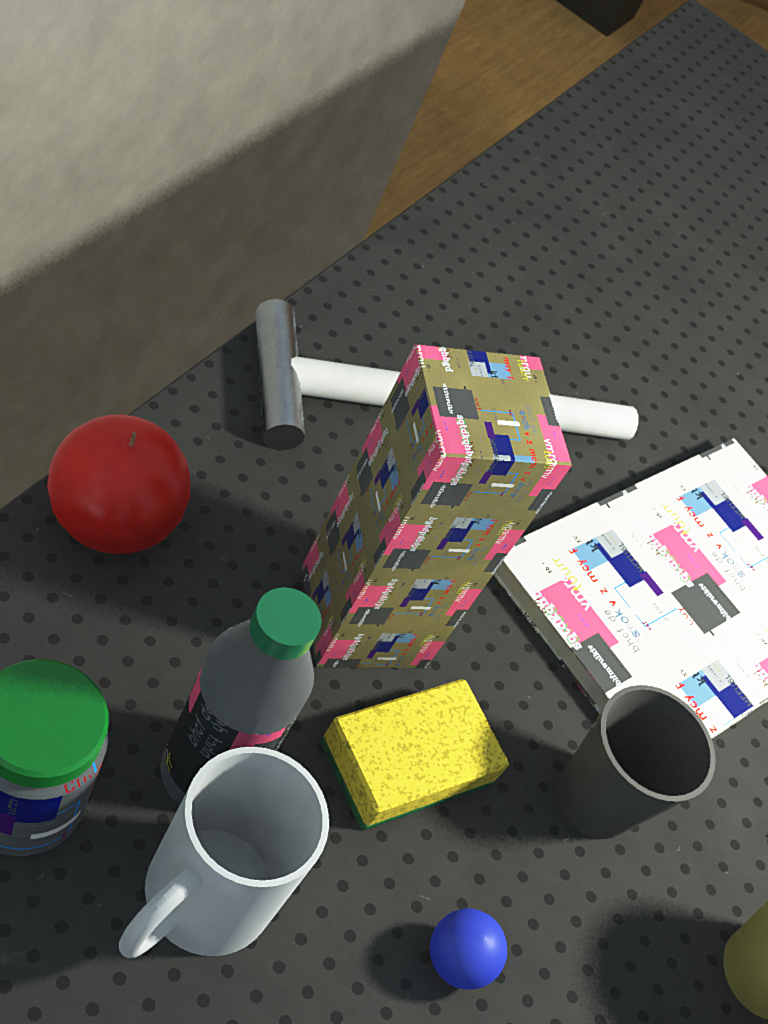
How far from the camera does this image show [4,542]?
751mm

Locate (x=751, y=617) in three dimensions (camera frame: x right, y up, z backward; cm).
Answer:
(24.7, -7.1, -88.5)

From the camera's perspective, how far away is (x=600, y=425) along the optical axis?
0.943 meters

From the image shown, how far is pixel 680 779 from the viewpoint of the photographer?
74.4 cm

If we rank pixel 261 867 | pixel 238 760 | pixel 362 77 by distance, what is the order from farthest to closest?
1. pixel 362 77
2. pixel 261 867
3. pixel 238 760

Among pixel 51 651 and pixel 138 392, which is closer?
pixel 51 651

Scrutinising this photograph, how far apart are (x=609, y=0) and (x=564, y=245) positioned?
2224mm

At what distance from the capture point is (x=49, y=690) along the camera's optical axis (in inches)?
23.78

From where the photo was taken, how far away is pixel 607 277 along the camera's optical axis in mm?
1077

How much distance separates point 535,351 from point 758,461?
19.1 cm

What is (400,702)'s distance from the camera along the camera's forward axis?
74.2 cm

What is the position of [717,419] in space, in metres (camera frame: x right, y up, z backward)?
(0.258, 0.072, -1.019)

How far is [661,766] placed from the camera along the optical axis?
2.502 feet

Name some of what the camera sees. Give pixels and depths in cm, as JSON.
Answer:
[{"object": "book", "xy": [659, 587], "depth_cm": 87.3}, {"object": "bottle", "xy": [246, 687], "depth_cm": 60.1}]

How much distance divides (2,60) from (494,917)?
64.8 cm

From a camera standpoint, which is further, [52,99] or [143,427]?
[52,99]

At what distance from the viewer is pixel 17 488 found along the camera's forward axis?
56.12 inches

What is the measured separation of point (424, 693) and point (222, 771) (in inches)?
6.37
